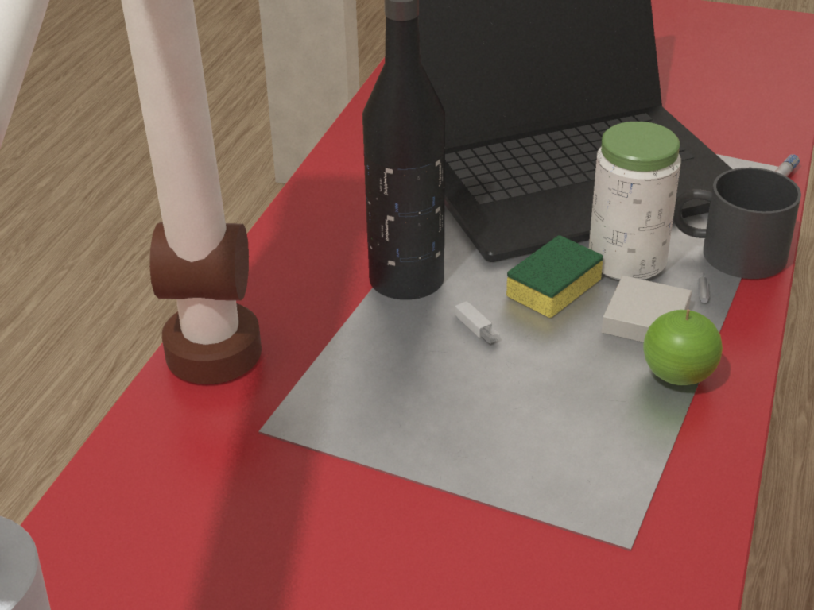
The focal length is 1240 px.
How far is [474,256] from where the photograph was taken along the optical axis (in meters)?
1.280

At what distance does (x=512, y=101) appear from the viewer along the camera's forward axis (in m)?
1.444

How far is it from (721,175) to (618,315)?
0.203 meters

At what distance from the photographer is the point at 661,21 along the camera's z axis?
1725 mm

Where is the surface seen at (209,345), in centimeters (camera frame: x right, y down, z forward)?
(-17.8, 3.6, 112.1)

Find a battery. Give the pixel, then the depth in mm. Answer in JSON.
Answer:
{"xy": [788, 165], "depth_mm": 1387}

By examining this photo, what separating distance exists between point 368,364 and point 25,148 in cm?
234.3

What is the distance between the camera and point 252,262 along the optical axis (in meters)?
1.282

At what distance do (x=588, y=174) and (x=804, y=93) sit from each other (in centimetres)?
36.3

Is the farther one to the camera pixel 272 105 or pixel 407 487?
pixel 272 105

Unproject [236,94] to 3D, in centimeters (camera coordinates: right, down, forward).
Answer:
(-47.3, -58.3, 345.0)

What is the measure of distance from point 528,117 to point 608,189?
29.4 cm

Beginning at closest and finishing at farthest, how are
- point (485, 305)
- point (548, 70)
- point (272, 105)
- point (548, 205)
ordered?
point (485, 305), point (548, 205), point (548, 70), point (272, 105)

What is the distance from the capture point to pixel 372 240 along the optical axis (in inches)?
47.30

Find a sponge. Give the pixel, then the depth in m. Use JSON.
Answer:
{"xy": [554, 276], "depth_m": 1.199}

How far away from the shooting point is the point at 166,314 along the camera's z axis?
266.4 centimetres

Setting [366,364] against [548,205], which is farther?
[548,205]

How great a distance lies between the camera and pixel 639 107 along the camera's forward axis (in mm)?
1498

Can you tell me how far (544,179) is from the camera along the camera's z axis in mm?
1372
